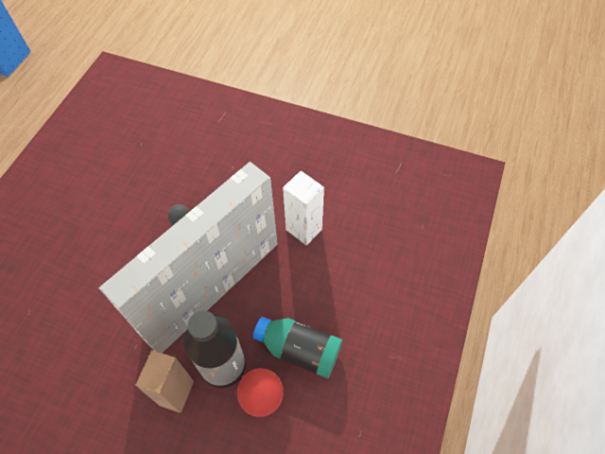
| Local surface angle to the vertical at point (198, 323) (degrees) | 90 deg |
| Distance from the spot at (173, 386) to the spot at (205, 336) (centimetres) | 10 centimetres |
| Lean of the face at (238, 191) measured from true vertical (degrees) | 90 deg |
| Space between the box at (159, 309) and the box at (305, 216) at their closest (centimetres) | 3 centimetres |
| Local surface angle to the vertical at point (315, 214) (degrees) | 0 deg |
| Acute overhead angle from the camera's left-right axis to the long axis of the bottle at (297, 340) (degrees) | 23 deg |
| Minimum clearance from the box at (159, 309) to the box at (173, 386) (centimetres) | 3 centimetres |
